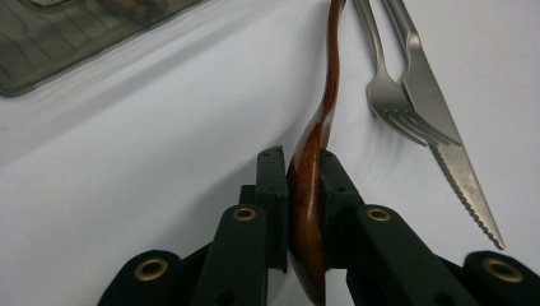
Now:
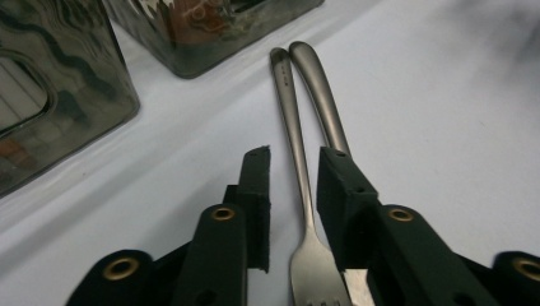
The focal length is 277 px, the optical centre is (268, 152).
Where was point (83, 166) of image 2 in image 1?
[197, 17]
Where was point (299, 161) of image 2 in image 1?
[370, 24]
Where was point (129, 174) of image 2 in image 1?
[234, 25]
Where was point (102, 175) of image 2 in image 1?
[213, 24]
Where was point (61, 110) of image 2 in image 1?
out of view
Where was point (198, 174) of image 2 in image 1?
[288, 28]
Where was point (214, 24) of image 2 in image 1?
out of view
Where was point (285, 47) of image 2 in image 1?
out of view
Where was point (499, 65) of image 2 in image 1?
out of view
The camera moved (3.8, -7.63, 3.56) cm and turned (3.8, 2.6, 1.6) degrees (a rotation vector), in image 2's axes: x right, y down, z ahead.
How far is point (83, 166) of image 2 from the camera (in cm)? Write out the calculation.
In image 1: (197, 17)
Lens distortion: small
Corrected for the turn = (197, 17) rotated by (-3.8, -2.6, -1.6) degrees = (182, 40)
Shift in y = 40 - 166 = -126 px
Pixels from centre = 40 - 152 = -112 px
Depth = (focal length * move down - pixels from centre * move ahead) / shift = (277 * (-7.63) - (-112) * 3.56) / (-126) = (-2113.51 - (-398.72)) / (-126) = -1714.79 / (-126) = 13.6 cm
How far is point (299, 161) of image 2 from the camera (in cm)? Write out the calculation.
In image 1: (370, 24)
Lens distortion: small
Corrected for the turn = (370, 24) rotated by (-3.8, -2.6, -1.6) degrees = (350, 45)
Shift in y = 45 - 161 = -116 px
Pixels from centre = 45 - 152 = -107 px
Depth = (focal length * move down - pixels from centre * move ahead) / shift = (277 * (-7.63) - (-107) * 3.56) / (-116) = (-2113.51 - (-380.92)) / (-116) = -1732.59 / (-116) = 14.9 cm
